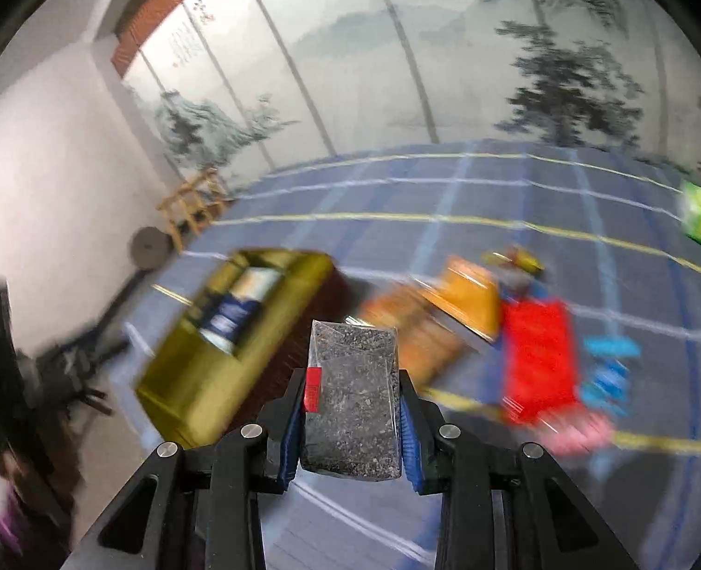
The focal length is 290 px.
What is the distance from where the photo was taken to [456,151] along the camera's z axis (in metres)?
0.473

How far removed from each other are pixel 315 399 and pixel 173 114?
7.041 ft

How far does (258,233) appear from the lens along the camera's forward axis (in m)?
0.495

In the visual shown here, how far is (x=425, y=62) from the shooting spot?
75.4 centimetres

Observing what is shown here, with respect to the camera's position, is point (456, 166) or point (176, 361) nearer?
point (176, 361)

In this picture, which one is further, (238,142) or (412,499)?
(238,142)

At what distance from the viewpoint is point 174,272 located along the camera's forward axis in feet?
1.776

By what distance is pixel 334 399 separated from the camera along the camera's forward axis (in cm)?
9.3

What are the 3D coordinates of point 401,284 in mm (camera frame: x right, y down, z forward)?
(48, -1, 264)

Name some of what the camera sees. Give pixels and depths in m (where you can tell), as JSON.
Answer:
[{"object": "blue wrapper", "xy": [610, 364]}, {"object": "red packet", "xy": [538, 359], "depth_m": 0.167}, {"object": "green bag", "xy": [700, 216]}, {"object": "pink packet", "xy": [580, 436]}, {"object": "tin", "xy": [199, 383], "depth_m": 0.284}]

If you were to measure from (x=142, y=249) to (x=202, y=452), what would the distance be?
3258 millimetres

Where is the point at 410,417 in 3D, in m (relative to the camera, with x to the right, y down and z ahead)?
(0.019, 0.041, 0.080)

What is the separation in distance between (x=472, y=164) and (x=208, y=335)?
0.469m

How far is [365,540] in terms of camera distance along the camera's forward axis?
0.131 meters

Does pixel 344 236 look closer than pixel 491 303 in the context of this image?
No

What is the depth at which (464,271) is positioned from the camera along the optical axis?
218 mm

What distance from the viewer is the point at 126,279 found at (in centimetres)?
241.1

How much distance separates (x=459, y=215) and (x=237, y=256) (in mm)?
294
